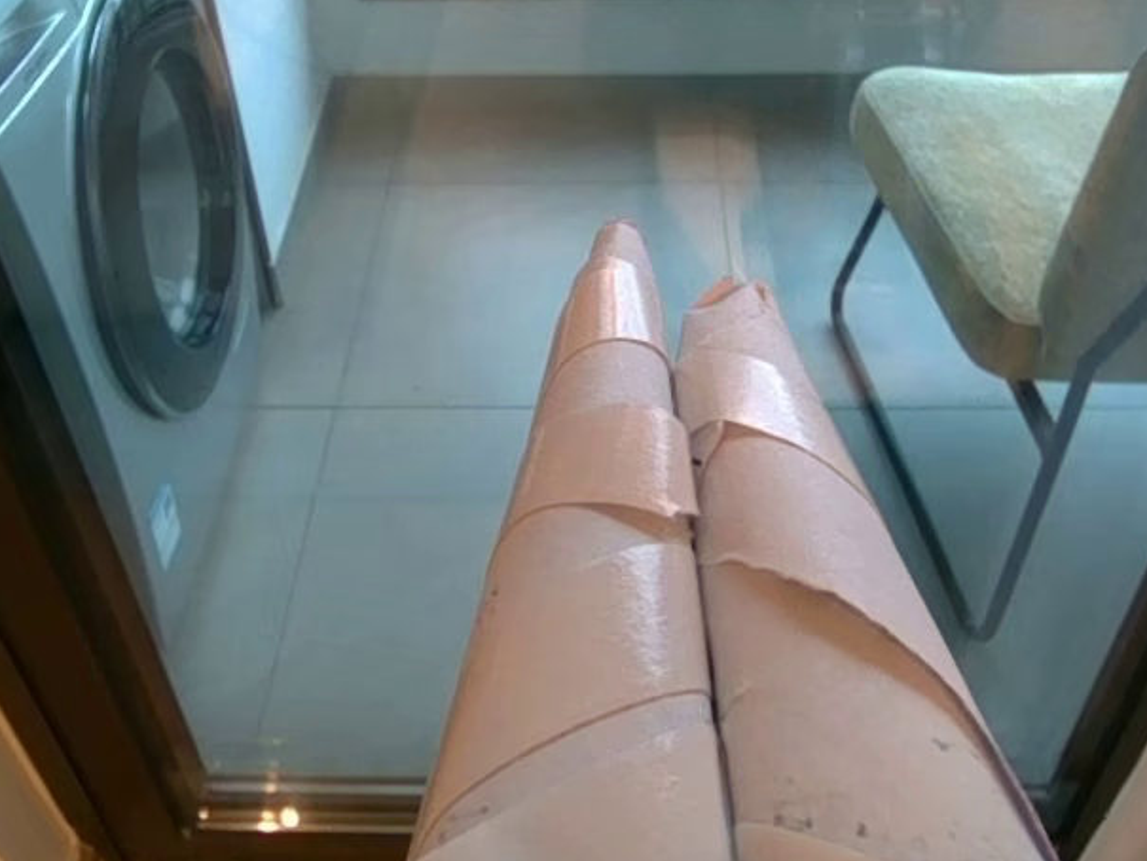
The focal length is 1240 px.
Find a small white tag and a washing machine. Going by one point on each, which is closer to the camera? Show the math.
Small white tag: at (160, 509), depth ≈ 104.3 cm
Washing machine: at (59, 16), depth ≈ 72.7 cm
Comparison: 72.7 < 104.3
Closer: washing machine
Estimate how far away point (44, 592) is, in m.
0.957
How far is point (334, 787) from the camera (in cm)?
132.7
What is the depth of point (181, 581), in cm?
110.8
